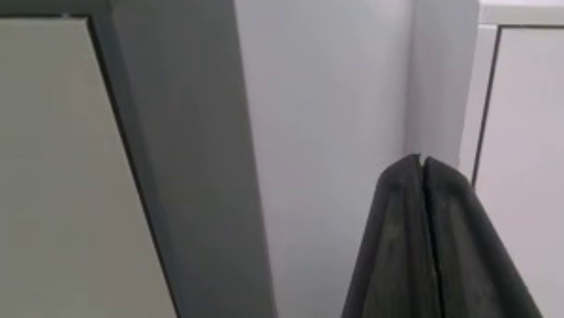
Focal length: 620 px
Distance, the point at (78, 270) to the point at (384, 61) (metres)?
around 0.269 meters

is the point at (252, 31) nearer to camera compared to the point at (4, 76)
no

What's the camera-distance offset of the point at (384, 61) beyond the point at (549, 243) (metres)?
around 0.191 meters

